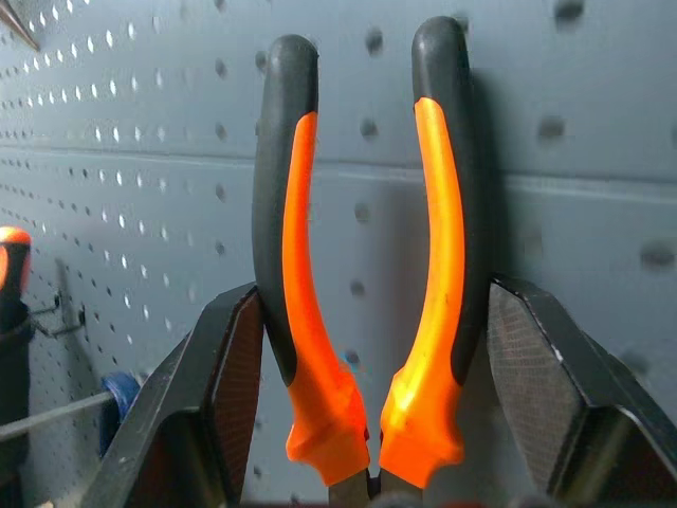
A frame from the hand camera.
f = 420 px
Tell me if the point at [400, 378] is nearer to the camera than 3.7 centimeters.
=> no
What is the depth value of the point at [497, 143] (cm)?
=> Around 9.6 centimeters.
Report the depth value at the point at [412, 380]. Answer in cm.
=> About 8.7 centimeters.
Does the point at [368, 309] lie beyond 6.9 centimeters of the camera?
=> yes
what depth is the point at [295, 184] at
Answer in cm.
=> That's 8.4 centimeters.
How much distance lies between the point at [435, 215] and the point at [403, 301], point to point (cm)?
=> Around 3.9 centimeters, point to point.
